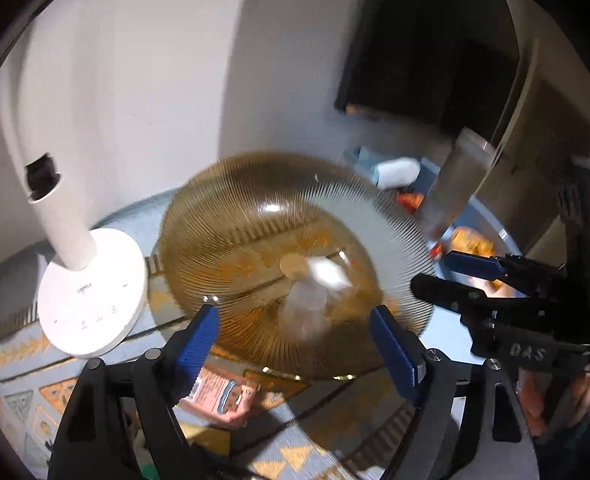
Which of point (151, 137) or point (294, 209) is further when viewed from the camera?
point (294, 209)

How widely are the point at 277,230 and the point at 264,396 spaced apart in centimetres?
19.4

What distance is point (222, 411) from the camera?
0.128 m

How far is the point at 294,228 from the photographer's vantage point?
0.298m

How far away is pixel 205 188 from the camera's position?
232 mm

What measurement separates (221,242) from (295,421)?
7.69 inches

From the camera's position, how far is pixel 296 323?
0.208 metres

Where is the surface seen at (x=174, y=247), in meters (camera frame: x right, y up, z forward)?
(-0.102, -0.006, 0.175)

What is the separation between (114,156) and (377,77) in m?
0.307

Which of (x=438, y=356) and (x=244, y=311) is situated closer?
(x=438, y=356)

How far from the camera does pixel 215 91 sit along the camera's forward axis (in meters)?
0.214

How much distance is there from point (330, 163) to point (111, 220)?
306 mm

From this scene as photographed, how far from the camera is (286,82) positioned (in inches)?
9.90

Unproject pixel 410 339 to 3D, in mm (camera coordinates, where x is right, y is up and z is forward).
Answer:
(48, -41, 80)

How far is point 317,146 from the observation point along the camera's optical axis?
1.206 ft

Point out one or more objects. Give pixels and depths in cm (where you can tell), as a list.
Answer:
- clear plastic cup (308,303)
- pink packet (224,396): 13.6 cm
- large amber ribbed glass plate (295,236)

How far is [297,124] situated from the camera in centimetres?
31.3

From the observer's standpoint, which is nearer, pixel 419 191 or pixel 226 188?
pixel 226 188
